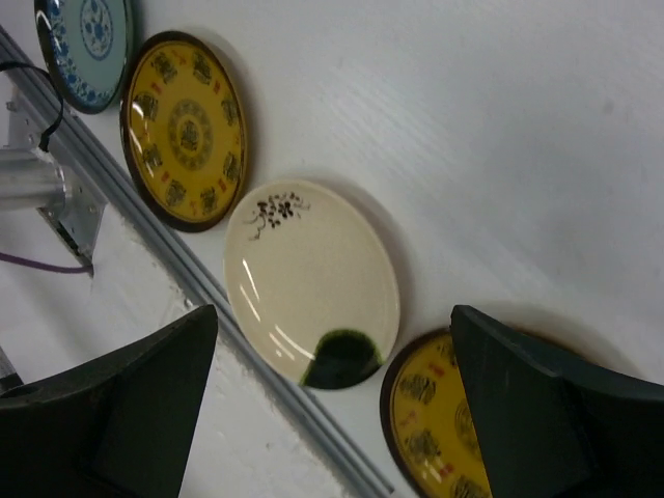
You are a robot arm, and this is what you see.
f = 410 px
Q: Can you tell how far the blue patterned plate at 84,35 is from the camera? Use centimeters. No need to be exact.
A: About 37 cm
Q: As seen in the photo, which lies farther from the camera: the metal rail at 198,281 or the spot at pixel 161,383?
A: The metal rail at 198,281
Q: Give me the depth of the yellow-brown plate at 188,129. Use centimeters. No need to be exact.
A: About 32 cm
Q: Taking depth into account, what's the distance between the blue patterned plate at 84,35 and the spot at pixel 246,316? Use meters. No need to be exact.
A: About 0.30 m
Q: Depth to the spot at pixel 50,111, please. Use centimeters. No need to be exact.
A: About 44 cm
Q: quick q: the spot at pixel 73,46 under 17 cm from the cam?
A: Nope
